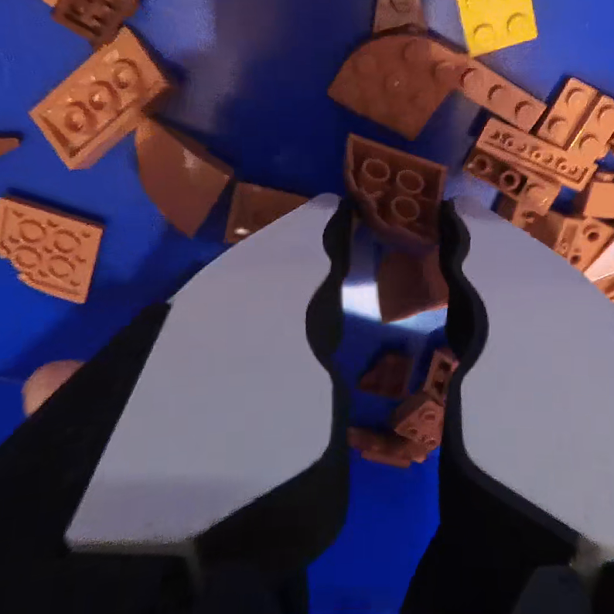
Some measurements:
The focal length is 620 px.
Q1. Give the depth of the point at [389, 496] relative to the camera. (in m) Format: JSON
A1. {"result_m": 0.203}

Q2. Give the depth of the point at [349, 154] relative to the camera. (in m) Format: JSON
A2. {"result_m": 0.135}

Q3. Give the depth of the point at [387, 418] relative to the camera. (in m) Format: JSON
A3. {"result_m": 0.205}

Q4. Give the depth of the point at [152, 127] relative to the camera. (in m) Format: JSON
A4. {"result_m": 0.149}

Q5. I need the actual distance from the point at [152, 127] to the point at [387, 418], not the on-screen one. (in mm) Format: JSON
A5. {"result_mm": 115}

